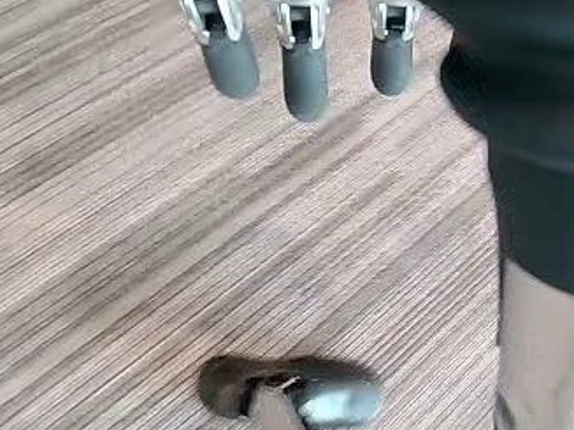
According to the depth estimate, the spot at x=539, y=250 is 0.109m from the camera.
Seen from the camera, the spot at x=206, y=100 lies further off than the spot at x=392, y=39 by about 0.410m.
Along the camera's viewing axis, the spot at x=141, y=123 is 0.580m out.
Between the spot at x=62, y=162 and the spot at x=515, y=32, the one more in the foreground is the spot at x=515, y=32.
